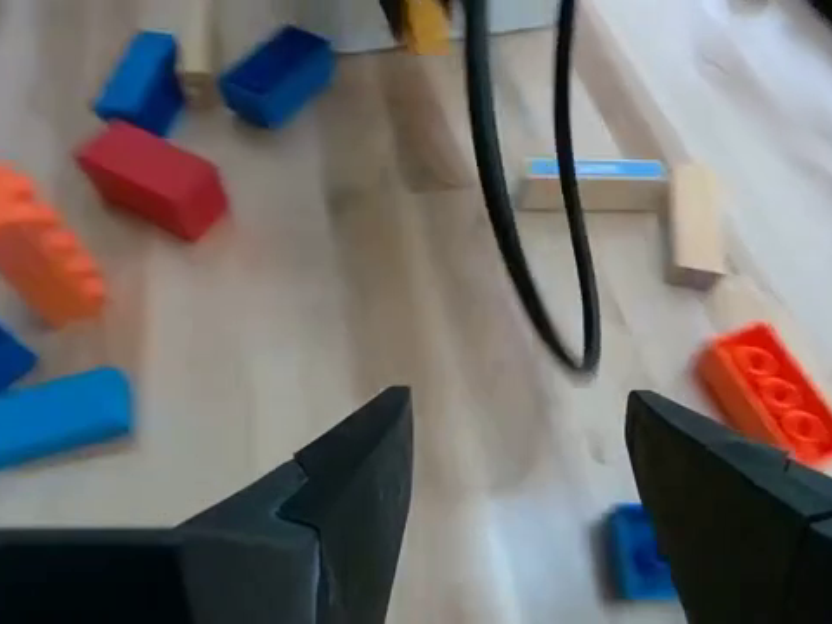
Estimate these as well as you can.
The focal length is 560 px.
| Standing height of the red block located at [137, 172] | 3.1cm |
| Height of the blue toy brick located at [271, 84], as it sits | 2.4cm |
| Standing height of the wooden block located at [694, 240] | 1.6cm |
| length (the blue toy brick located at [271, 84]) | 6.7cm |
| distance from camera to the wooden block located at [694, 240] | 28.5cm |
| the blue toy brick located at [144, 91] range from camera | 28.1cm |
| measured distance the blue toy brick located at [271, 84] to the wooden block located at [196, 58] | 4.6cm |
